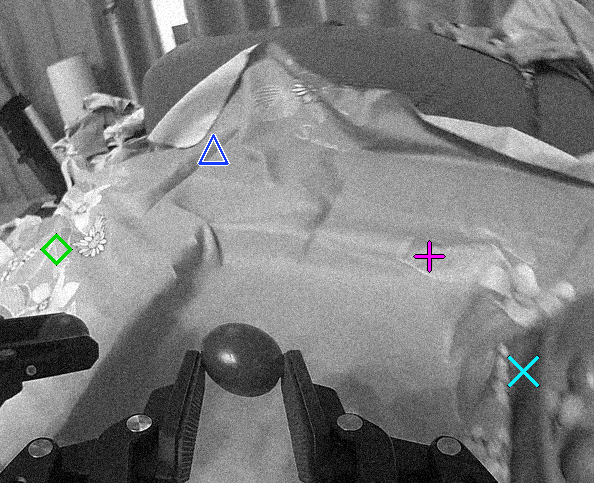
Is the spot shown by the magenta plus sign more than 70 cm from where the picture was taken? Nope
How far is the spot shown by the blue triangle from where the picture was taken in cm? The depth is 52.1 cm.
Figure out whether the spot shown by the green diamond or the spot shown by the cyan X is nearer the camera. The spot shown by the cyan X is closer.
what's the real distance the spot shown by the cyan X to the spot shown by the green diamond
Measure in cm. About 50.6 cm, straight-line.
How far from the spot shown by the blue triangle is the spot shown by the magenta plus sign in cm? The distance is about 38.2 cm.
